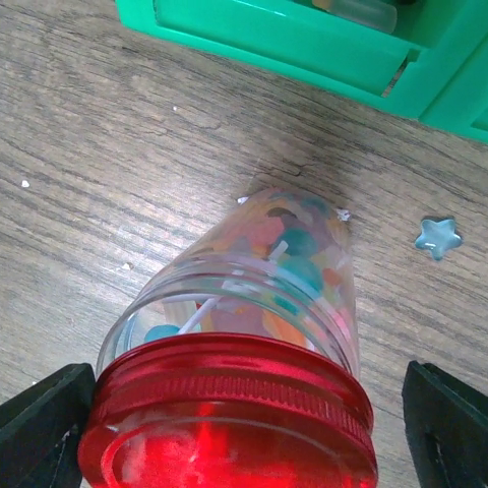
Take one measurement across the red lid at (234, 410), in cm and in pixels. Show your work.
True size: about 6.0 cm
Edge pixels: (92, 410), (371, 410)
Apparent size = 371 - 92 = 279 px
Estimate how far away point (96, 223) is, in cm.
21.3
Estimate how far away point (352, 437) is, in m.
0.074
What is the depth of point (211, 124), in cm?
19.0
